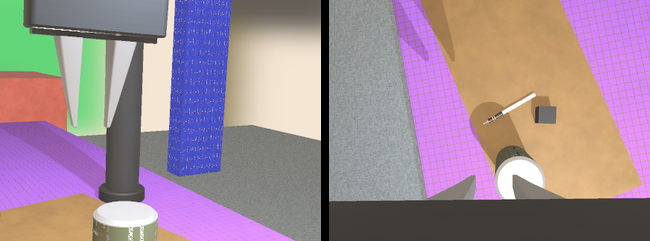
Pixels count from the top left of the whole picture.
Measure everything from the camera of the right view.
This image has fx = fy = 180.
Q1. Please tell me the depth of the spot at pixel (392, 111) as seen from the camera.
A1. Around 113.6 centimeters

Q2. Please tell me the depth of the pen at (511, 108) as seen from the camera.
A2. Around 34.4 centimeters

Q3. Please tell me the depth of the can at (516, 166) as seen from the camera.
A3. Around 22.9 centimeters

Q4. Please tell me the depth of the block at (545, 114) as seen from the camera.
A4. Around 31.8 centimeters

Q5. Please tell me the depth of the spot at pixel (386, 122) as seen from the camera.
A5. Around 113.6 centimeters

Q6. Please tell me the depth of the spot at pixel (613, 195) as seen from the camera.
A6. Around 34.0 centimeters

